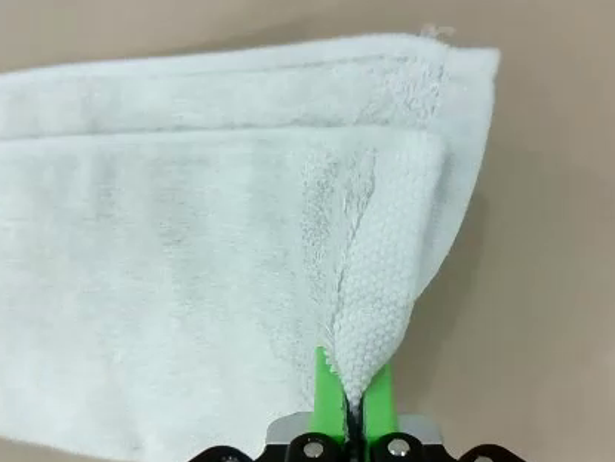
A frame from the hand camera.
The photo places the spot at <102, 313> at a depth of 0.23 m.
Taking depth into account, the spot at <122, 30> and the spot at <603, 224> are 0.22 m apart.
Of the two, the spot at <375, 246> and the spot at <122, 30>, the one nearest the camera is the spot at <375, 246>.
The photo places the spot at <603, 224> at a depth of 0.21 m.
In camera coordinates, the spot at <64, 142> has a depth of 0.22 m.
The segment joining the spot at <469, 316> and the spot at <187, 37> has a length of 0.17 m.
